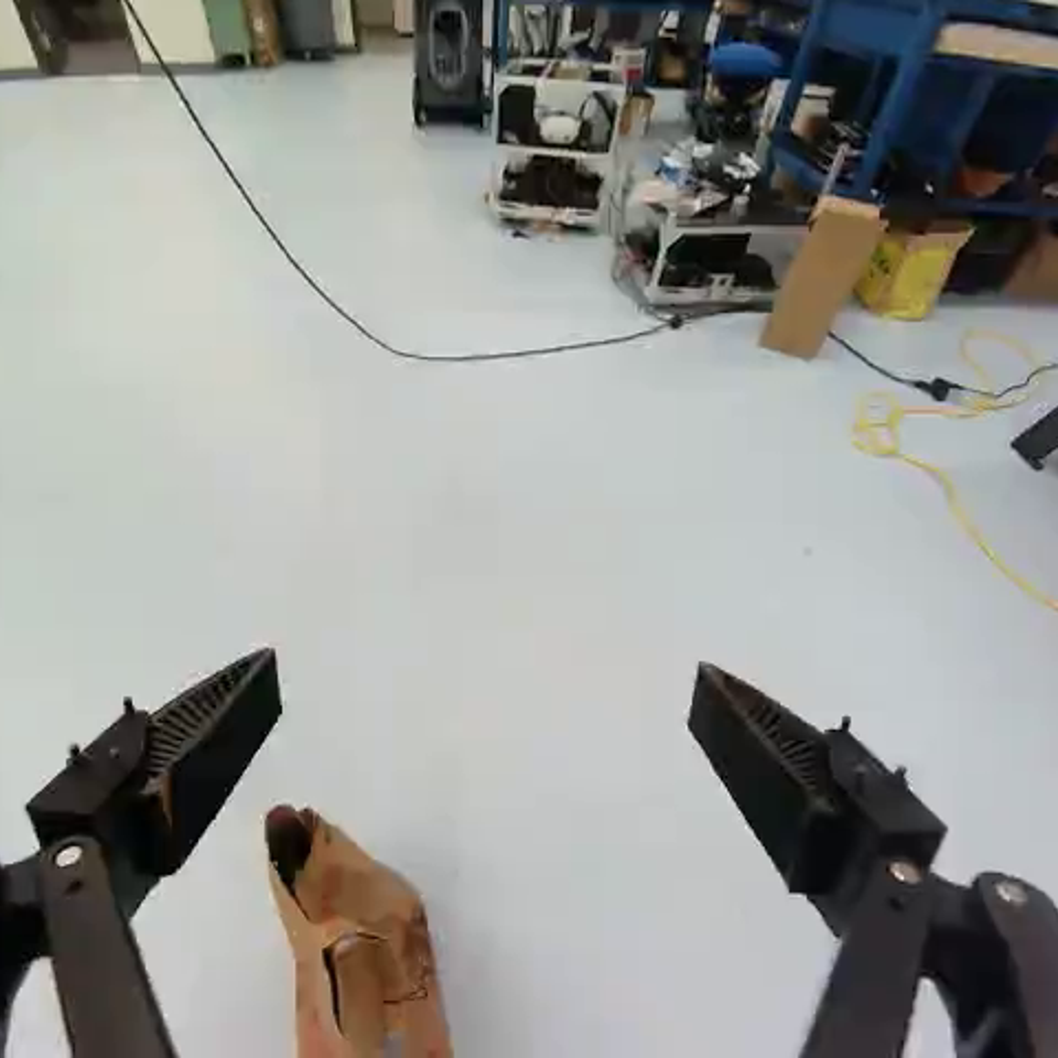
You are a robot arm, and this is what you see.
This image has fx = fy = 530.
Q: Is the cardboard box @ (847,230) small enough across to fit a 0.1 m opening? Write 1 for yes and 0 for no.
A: 0
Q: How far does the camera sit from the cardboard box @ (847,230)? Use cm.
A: I'd estimate 163.2 cm.
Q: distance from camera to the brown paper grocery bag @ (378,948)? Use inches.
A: Close to 23.4 in.
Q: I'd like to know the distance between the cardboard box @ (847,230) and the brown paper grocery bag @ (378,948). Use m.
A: roughly 2.214 m
